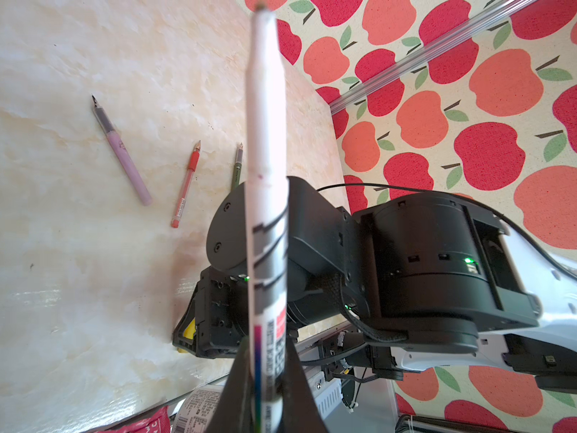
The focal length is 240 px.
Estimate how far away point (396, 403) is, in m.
0.733
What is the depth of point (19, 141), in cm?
21.4
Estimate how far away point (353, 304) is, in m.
0.145
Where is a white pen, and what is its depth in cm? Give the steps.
Location: (265, 130)
Opposite edges: (245, 217), (287, 217)
Size in the image = 287 − 245 = 42 px
True size ≈ 1.0 cm
Distance = focal length × true size ÷ size in the image = 240 × 1.0 ÷ 42 = 5.7 cm
